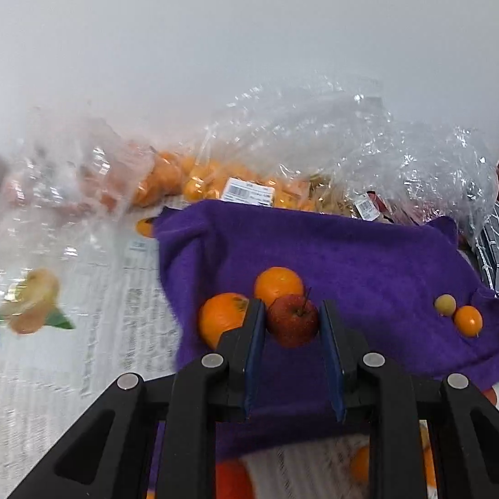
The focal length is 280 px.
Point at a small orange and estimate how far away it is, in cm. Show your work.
Location: (276, 282)
Edge pixels: (254, 292), (298, 276)
Size in the image = √((298 − 254)² + (292 − 276)²) = 47 px
Physical size ≈ 3.8 cm
Depth = focal length × physical size ÷ size in the image = 280 × 3.8 ÷ 47 = 22.6 cm
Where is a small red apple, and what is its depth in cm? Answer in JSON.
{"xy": [291, 321], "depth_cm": 10.7}
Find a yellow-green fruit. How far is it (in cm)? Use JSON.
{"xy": [446, 305], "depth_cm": 26.7}
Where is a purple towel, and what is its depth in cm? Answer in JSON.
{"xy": [385, 274], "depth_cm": 30.9}
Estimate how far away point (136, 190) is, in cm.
25.9
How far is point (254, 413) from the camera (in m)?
0.125
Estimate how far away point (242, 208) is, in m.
0.282
